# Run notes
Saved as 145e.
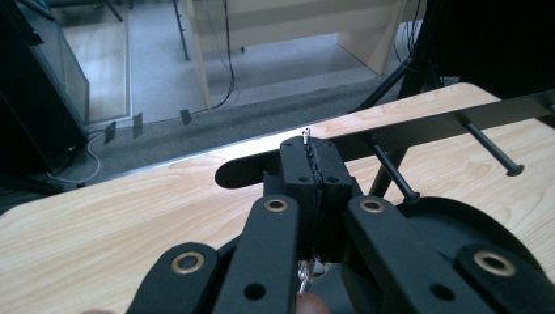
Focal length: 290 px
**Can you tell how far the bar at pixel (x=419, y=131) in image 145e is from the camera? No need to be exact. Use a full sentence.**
As far as I can tell, the bar at pixel (x=419, y=131) in image 145e is 0.17 m from the camera.

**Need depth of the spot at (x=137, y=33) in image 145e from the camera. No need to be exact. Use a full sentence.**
The camera depth at the spot at (x=137, y=33) in image 145e is 2.45 m.

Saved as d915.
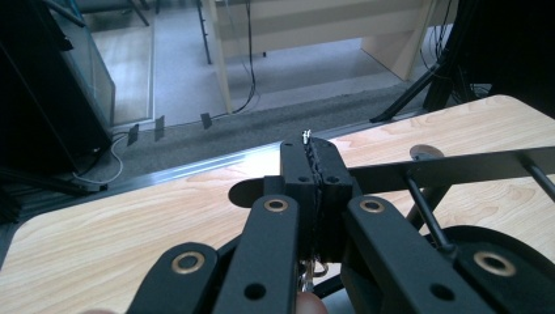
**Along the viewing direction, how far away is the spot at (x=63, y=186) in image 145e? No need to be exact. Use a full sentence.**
Measured from the camera, the spot at (x=63, y=186) in image 145e is 1.19 m away.

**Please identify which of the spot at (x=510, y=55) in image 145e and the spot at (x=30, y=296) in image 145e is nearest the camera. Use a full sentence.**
Of the spot at (x=30, y=296) in image 145e and the spot at (x=510, y=55) in image 145e, the one nearer the lens is the spot at (x=30, y=296) in image 145e.

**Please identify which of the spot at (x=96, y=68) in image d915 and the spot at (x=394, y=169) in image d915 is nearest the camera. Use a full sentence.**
Looking at the spot at (x=96, y=68) in image d915 and the spot at (x=394, y=169) in image d915, the camera sits closer to the spot at (x=394, y=169) in image d915.

